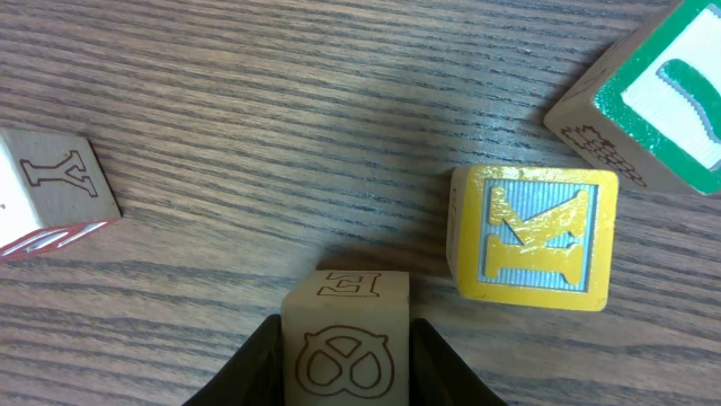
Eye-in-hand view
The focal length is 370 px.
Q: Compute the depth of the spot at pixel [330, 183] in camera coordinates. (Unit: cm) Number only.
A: 11
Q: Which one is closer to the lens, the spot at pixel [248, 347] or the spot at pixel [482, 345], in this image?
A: spot at pixel [248, 347]
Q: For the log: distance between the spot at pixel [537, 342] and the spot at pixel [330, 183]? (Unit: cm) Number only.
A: 8
